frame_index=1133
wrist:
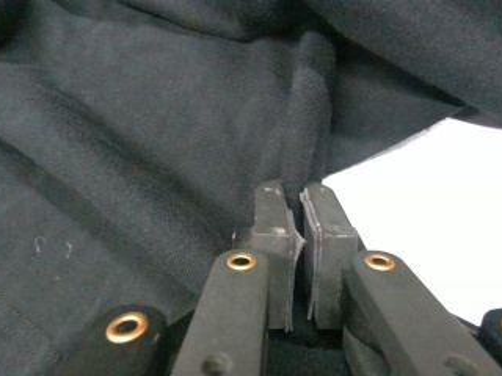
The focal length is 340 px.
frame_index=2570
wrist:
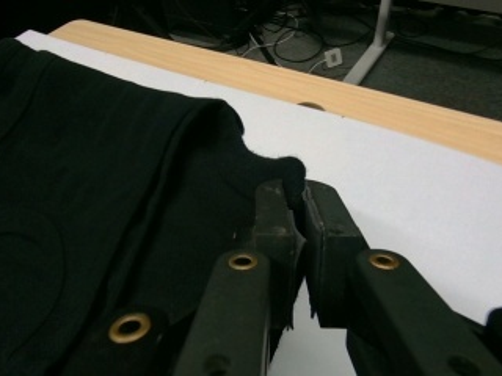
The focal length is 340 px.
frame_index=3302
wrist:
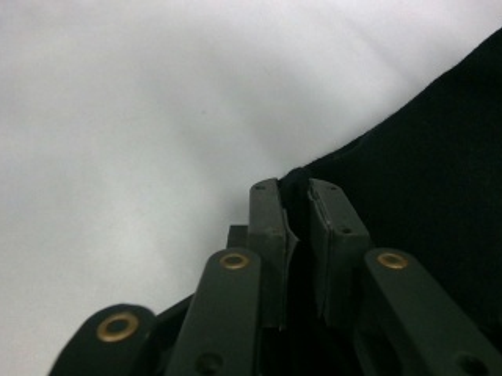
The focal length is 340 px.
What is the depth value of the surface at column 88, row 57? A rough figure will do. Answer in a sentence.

That's 0.14 meters.

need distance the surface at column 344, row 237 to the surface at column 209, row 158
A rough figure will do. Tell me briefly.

Roughly 0.06 meters in a straight line.

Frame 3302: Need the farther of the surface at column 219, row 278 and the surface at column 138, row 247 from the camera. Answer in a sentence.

The surface at column 138, row 247 lies farther out.

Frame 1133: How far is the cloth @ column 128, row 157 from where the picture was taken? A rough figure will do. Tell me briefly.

0.14 meters, roughly.

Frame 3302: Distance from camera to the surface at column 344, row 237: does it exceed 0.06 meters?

Yep

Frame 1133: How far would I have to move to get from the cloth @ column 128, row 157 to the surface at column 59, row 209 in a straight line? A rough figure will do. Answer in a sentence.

The distance is about 0.05 meters.

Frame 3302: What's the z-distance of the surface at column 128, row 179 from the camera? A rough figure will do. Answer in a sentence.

It's about 0.12 meters away.

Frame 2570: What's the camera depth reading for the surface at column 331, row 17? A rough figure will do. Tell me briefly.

Roughly 1.84 meters.

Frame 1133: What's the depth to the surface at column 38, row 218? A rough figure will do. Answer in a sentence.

Its depth is about 0.16 meters.

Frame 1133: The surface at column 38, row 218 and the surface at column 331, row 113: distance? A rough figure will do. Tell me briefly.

About 0.14 meters apart.

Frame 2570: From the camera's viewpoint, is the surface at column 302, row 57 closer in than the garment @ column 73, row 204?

Nope

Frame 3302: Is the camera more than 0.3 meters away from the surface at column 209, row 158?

Nope

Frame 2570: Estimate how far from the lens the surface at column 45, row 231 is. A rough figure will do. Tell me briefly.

0.22 meters or so.

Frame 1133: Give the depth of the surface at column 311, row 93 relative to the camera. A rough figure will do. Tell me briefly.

About 0.13 meters.

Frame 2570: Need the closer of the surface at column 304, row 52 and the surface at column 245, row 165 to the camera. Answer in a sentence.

The surface at column 245, row 165 is closer.

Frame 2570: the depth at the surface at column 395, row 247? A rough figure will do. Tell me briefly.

Looks like 0.29 meters.

